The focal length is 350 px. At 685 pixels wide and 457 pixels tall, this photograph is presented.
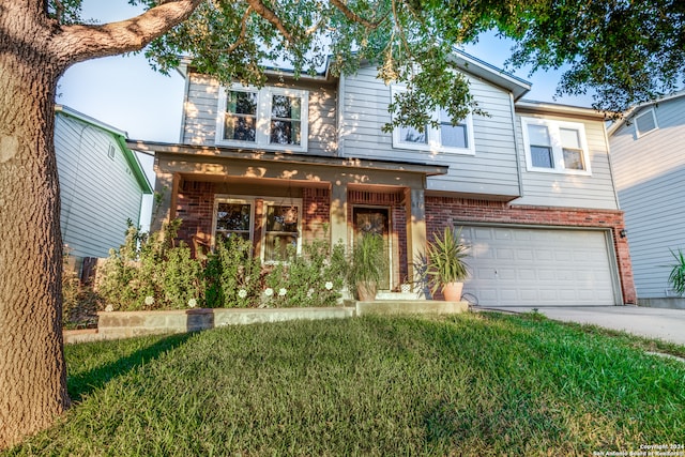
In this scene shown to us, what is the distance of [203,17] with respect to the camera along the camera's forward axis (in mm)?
6059

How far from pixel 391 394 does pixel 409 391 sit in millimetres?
141

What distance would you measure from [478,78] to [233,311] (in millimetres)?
8395

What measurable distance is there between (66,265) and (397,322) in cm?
489

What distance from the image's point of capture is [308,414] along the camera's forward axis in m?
2.01

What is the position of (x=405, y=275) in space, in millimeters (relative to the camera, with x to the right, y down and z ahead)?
(1403, 1055, 7758)

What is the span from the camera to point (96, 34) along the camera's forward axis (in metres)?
2.31

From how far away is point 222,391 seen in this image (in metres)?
2.35

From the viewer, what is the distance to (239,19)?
5.69 metres

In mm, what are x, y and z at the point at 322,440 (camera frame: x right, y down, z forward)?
(-101, 1077, 1760)

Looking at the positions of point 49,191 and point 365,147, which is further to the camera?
point 365,147

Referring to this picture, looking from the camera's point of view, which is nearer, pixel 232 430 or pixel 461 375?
pixel 232 430

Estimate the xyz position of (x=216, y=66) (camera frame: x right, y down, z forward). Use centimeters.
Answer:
(-221, -284, 609)

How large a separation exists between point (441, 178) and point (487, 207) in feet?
5.13

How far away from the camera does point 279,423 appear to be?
1.93m

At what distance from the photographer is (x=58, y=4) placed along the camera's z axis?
336 cm

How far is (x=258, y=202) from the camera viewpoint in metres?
7.88

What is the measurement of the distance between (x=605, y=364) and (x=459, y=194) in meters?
5.76

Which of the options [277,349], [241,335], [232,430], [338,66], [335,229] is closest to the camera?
[232,430]

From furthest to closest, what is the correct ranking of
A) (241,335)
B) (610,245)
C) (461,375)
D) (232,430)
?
1. (610,245)
2. (241,335)
3. (461,375)
4. (232,430)

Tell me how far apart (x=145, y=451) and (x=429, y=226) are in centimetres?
736

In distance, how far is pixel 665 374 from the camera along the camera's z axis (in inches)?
108
